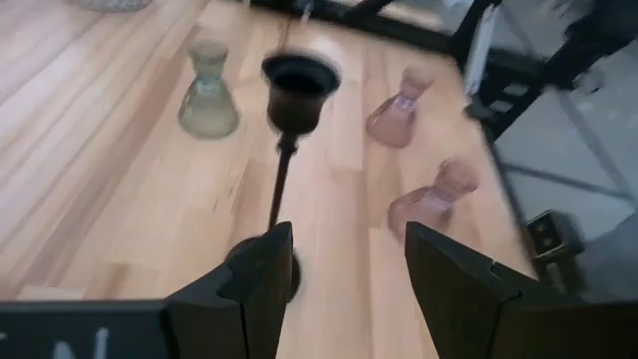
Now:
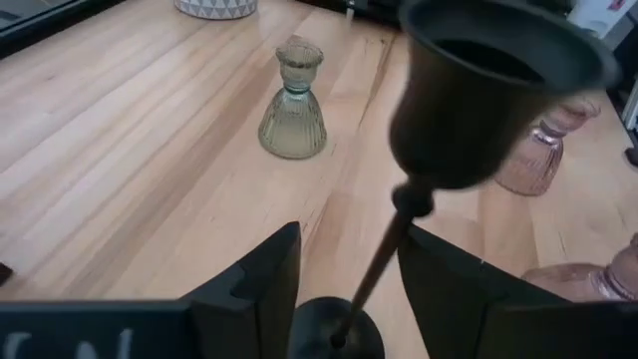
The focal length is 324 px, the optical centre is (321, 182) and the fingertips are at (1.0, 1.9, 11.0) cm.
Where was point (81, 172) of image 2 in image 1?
[9, 171]
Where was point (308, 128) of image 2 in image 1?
[222, 111]
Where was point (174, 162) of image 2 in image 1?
[105, 151]
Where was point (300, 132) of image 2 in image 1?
[215, 115]
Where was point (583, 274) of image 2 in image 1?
[422, 195]
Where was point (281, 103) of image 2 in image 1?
[196, 93]
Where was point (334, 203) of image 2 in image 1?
[252, 170]
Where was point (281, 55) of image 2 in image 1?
[192, 55]
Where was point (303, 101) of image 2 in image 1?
[215, 89]
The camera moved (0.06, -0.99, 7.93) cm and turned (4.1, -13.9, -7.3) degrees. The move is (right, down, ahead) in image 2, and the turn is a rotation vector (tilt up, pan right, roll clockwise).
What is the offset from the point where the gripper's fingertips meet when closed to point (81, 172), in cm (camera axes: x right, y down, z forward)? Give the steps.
Same point in image 1: (9, 171)
Lens distortion: small
With the camera's turn undone = (9, 171) rotated by (-4.1, 13.9, 7.3) degrees = (136, 166)
Shift in x = 136 - 81 = 55 px
Pixels from centre = 136 - 321 = -185 px
Depth = (focal length * move right - pixels from centre * move ahead) / shift = (324 * 0.06 - (-185) * 7.93) / 55 = (19.44 - (-1467.05)) / 55 = 1486.49 / 55 = 27.0 cm
Right of the camera ≈ -20.3 cm
Down from the camera ≈ -0.9 cm
Offset = (right, down, depth) - fingertips = (-20.3, -0.9, 27.0) - (1.0, 1.9, 11.0) = (-21.3, -2.8, 16.0) cm
Is that point where the fingertips would close? no
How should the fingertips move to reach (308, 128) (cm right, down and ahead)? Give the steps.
Same point in image 1: (222, 111)
Lens distortion: small
With the camera's turn undone = (222, 111) rotated by (-4.1, 13.9, 7.3) degrees = (312, 131)
Shift in x = 312 - 308 = 4 px, too small to triangulate
Depth by eye ≈ 30.5 cm
Right of the camera = (x - centre x) * depth / focal length = (308 - 321) * 30.5 / 324 = -1.2 cm
Down from the camera = (y - centre y) * depth / focal length = (128 - 182) * 30.5 / 324 = -5.1 cm
Offset = (right, down, depth) - fingertips = (-1.2, -5.1, 30.5) - (1.0, 1.9, 11.0) = (-2.2, -7.0, 19.5) cm
Is that point where the fingertips would close? no
